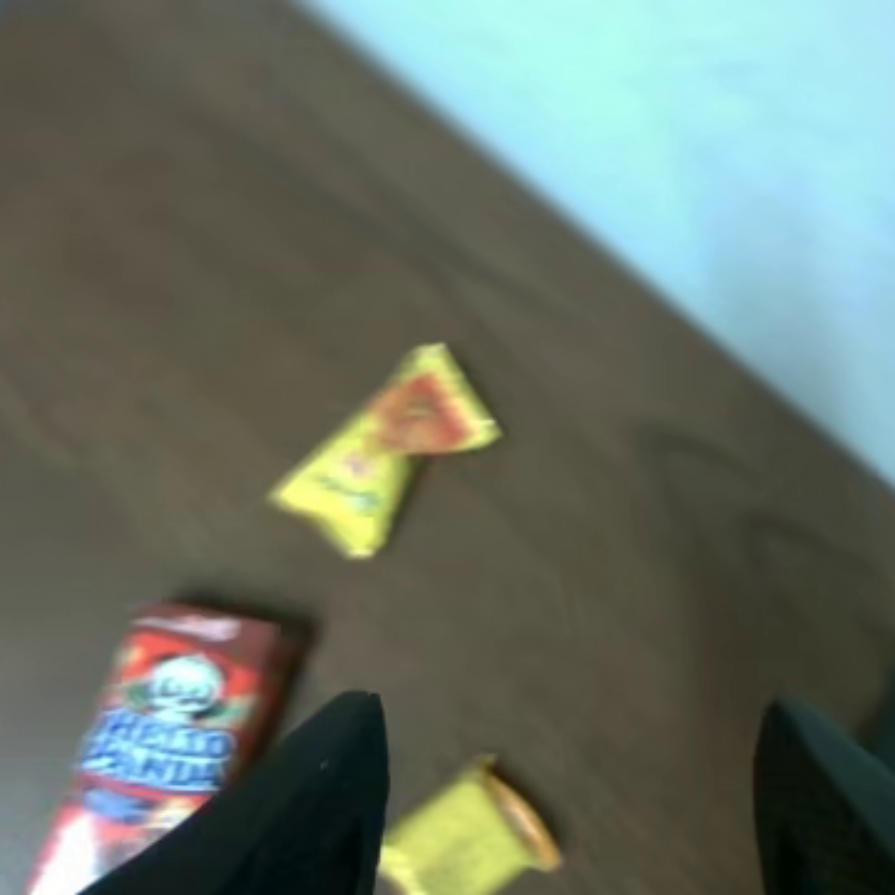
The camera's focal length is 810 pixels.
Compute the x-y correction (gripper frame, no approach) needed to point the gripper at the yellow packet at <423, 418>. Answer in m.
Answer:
It's 0.082 m left and 0.117 m down in the gripper's frame.
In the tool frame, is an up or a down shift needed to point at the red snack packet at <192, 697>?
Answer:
It's down.
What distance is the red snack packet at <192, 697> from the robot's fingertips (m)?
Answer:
approx 0.327 m
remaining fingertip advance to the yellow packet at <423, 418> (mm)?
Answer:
Around 353 mm forward.
